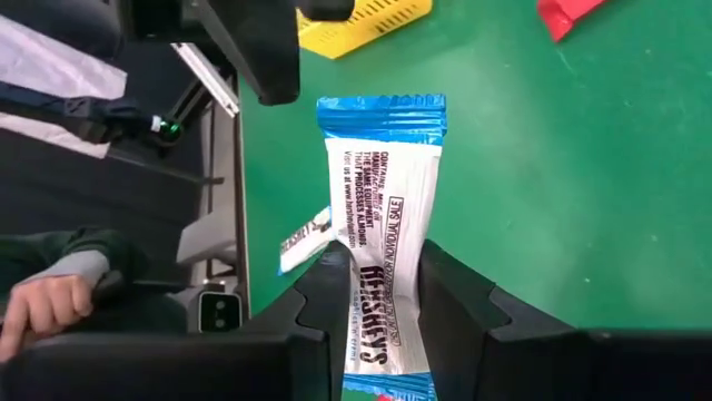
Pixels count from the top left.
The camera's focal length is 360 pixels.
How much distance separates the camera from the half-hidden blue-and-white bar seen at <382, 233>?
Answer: It's roughly 10.5 centimeters from the lens.
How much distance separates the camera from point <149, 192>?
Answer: It's roughly 212.0 centimeters from the lens.
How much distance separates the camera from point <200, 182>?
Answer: It's roughly 235.2 centimeters from the lens.
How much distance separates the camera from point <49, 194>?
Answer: It's roughly 177.3 centimeters from the lens.
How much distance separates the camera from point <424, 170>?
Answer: It's roughly 10.0 centimeters from the lens.
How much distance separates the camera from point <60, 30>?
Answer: It's roughly 216.6 centimeters from the lens.
